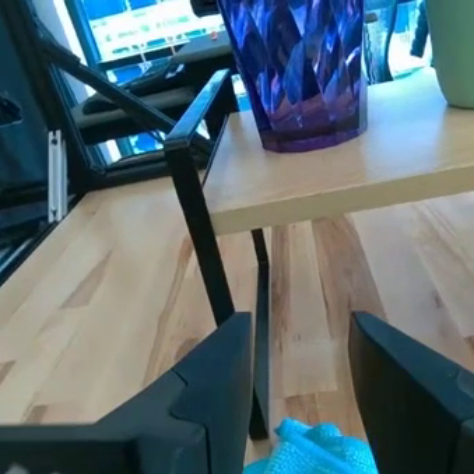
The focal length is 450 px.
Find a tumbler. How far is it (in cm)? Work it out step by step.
Pixel: (294, 70)
Endpoints: (242, 77), (362, 71)
Apparent span = √((362 − 242)² + (77 − 71)²) = 120 px
Real span ≈ 6.2 cm
Distance = focal length × real span / apparent span = 450 × 6.2 / 120 = 23.2 cm
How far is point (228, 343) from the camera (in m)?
0.09
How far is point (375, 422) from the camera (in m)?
0.09
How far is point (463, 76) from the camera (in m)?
0.24
